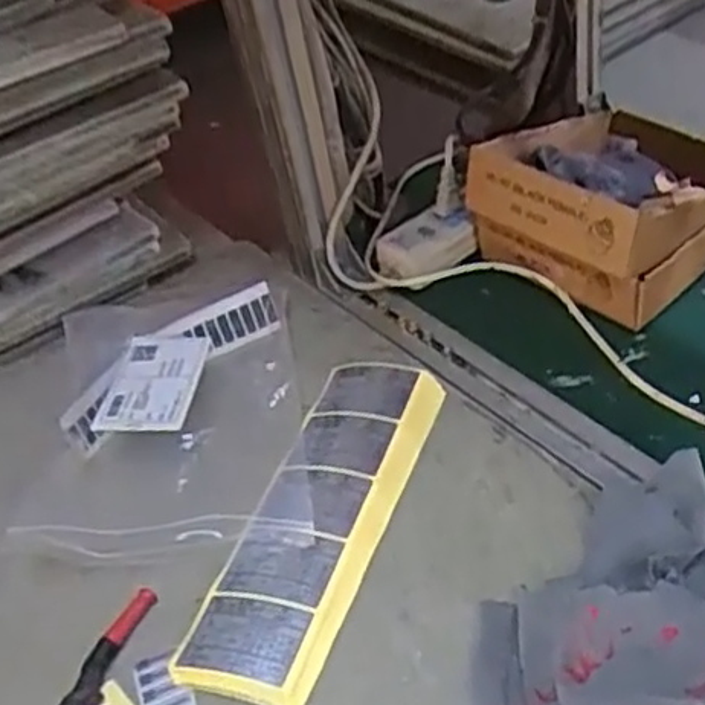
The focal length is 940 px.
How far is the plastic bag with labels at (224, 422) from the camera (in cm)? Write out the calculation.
Endpoints: (9, 542), (284, 292)
Physical size ~ 28.0 cm
Size in the image = sqrt((284 - 9)**2 + (542 - 292)**2) = 372 px
Depth = focal length * physical size / size in the image = 940 * 28.0 / 372 = 70.8 cm
